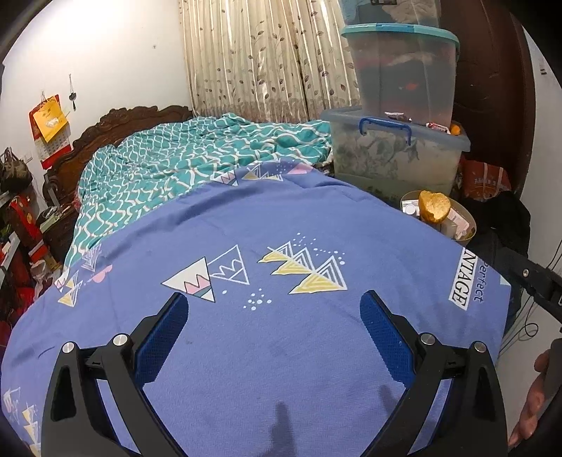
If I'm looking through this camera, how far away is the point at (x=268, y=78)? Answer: 1.306 metres
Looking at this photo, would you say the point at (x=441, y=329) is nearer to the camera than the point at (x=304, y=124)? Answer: yes
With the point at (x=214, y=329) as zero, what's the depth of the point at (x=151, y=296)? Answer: 0.052 metres
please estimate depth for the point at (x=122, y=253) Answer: 0.411 metres
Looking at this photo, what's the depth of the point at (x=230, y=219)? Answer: 0.464 metres
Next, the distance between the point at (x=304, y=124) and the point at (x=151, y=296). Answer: 0.904 metres
